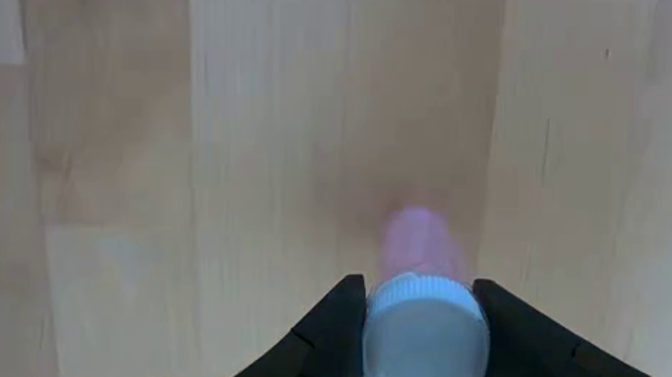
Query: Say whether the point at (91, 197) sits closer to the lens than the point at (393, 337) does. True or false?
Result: False.
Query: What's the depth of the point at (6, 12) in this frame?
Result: 15 cm.
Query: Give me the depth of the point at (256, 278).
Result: 16 cm.
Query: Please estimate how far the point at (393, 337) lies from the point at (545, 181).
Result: 9 cm.
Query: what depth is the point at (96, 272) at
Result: 16 cm.
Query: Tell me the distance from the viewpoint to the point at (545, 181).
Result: 15 cm.
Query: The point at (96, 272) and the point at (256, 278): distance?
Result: 5 cm.
